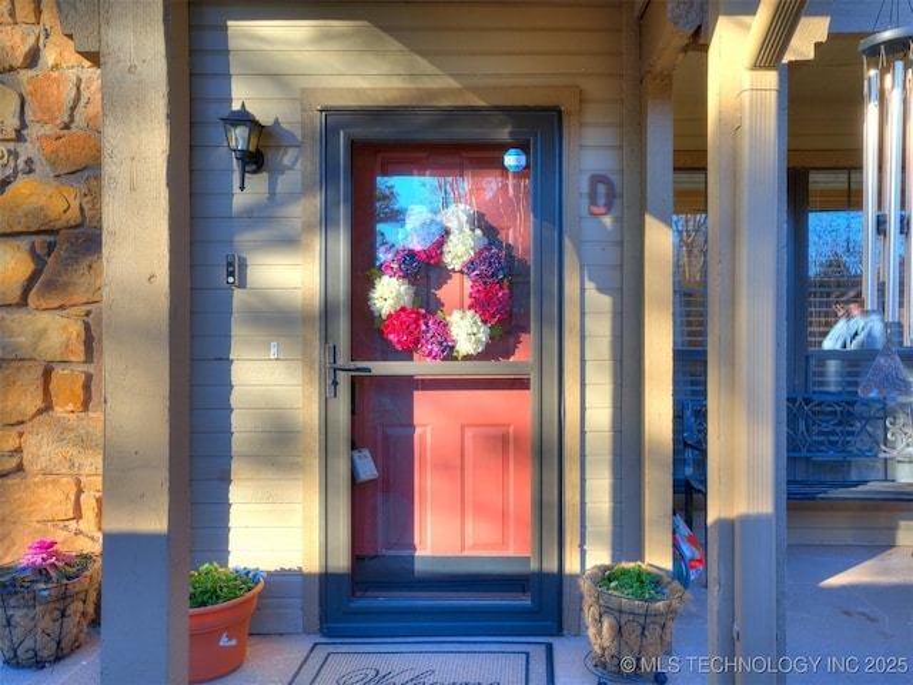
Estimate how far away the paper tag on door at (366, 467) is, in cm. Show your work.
Edge pixels: (363, 447), (363, 483)
Actual span ~ 14.7 cm
Span in the image = 483 - 447 = 36 px
Focal length ~ 650 px
Distance = focal length * actual span / span in the image = 650 * 14.7 / 36 = 265.4 cm
